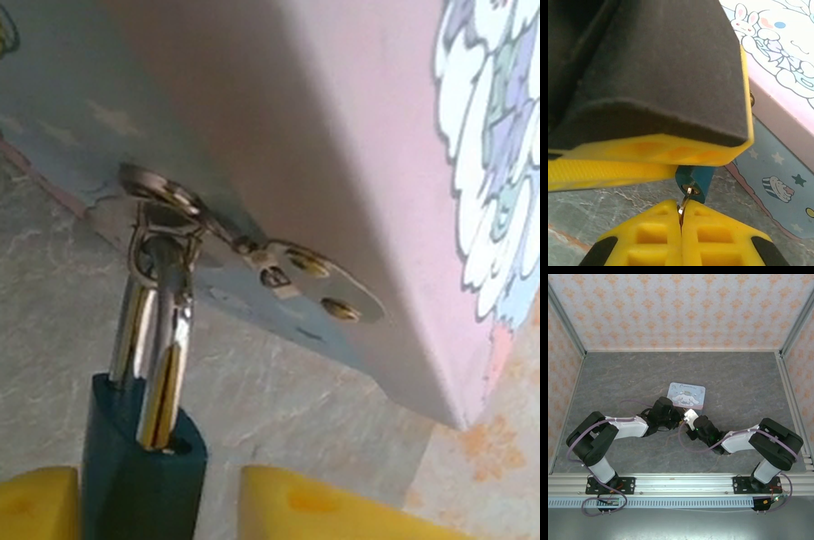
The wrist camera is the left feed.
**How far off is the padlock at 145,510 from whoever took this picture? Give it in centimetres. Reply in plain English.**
From the viewpoint of this photo, the padlock at 145,510 is 8.4 centimetres away.

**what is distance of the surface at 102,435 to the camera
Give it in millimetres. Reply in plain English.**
The distance between the lens and the surface at 102,435 is 85 millimetres.

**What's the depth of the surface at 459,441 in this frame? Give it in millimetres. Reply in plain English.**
The camera sees the surface at 459,441 at a depth of 666 millimetres.

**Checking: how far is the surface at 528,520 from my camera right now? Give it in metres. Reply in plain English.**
The surface at 528,520 sits 0.637 metres from the camera.

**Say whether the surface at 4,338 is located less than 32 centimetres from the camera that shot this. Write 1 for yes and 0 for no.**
1

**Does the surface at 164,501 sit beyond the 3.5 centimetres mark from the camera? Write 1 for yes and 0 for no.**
1

